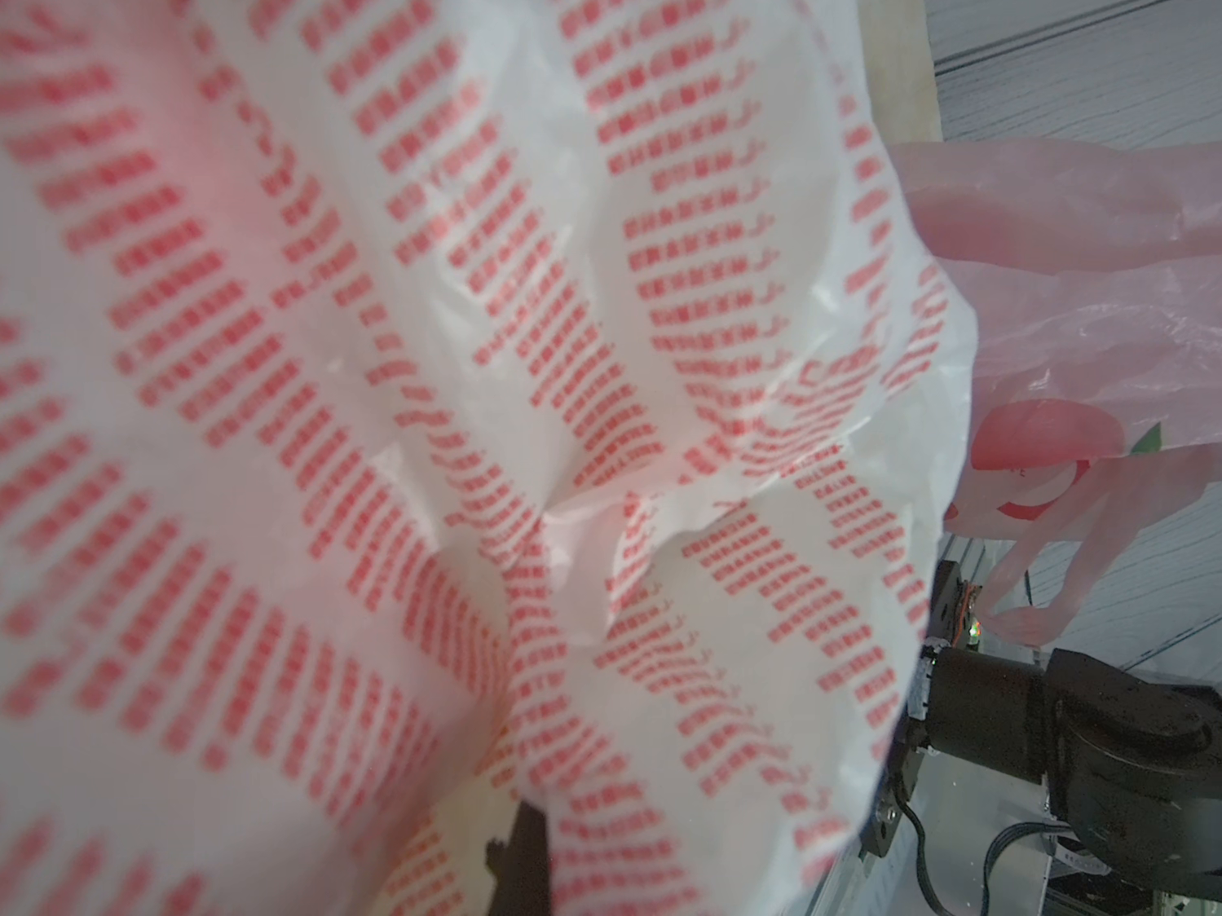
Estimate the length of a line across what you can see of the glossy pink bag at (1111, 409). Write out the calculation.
Physical span: about 19.2 cm
Edge pixels: (1103, 147), (1117, 557)
Apparent span = sqrt((1117 - 1103)^2 + (557 - 147)^2) = 410 px
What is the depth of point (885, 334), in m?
0.08
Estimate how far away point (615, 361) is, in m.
0.08
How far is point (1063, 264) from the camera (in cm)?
22.7
